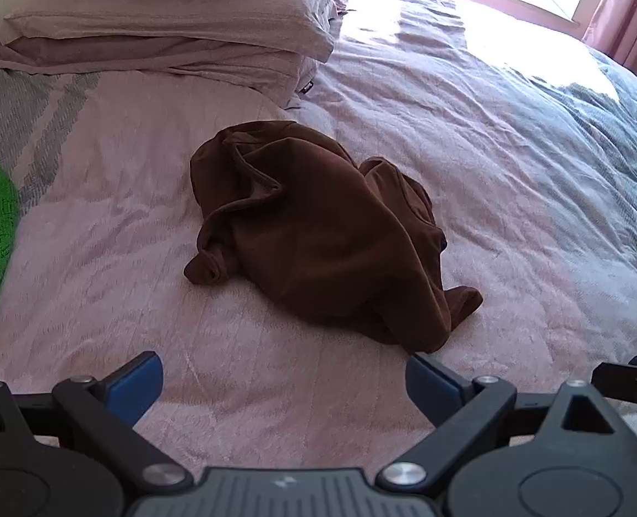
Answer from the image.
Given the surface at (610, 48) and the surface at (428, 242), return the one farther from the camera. surface at (610, 48)
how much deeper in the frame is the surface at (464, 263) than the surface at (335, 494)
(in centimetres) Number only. 48.9
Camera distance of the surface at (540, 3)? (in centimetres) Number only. 149.9
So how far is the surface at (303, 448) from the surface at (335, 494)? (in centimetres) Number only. 37.4
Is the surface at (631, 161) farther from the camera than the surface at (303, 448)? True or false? True.
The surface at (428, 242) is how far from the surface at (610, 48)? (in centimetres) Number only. 189.5
